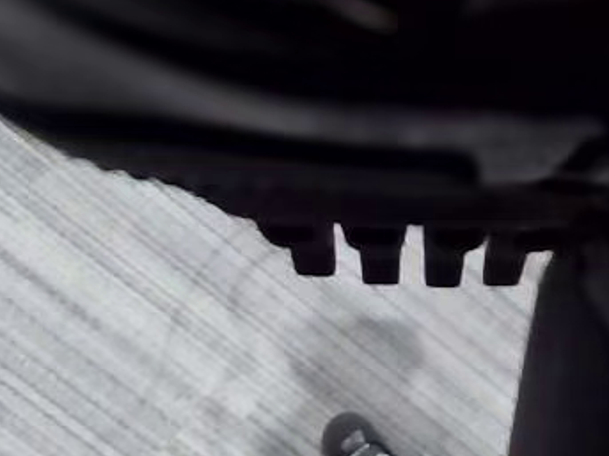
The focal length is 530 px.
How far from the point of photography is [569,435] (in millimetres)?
57

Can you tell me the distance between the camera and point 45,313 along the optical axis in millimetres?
621

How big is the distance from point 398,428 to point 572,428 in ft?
1.915

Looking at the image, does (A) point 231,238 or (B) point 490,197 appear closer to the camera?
(B) point 490,197

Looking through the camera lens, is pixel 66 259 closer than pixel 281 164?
No

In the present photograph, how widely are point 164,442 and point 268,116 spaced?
60.2cm

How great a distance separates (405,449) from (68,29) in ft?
2.026

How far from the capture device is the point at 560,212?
6.2cm

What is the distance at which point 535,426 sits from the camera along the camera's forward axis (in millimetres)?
66

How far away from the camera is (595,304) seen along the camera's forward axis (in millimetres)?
57

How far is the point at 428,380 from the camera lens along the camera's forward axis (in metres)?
0.611

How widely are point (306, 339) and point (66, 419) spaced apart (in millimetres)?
255

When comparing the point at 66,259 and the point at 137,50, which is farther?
the point at 66,259

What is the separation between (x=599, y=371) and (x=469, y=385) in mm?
609

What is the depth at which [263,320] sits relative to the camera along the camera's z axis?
0.622 meters

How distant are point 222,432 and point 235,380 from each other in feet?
0.187

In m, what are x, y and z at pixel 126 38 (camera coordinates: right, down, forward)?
(-0.015, -0.016, 0.053)

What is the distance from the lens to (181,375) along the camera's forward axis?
1.987 ft

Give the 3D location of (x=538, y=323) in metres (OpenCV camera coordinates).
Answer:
(0.033, 0.013, 0.070)

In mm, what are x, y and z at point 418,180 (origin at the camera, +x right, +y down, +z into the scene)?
(12, -5, 59)

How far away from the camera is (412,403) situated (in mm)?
604
